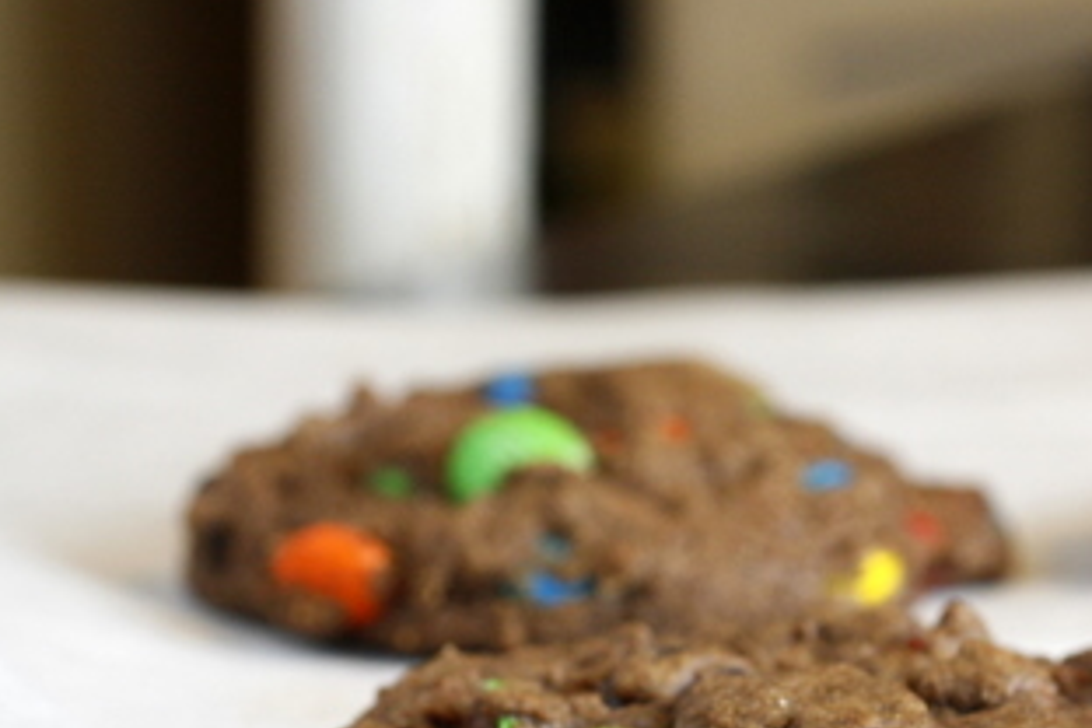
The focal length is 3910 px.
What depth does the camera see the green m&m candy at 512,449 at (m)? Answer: Approx. 0.356 metres
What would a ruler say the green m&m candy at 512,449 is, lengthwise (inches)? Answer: Approx. 0.5 inches
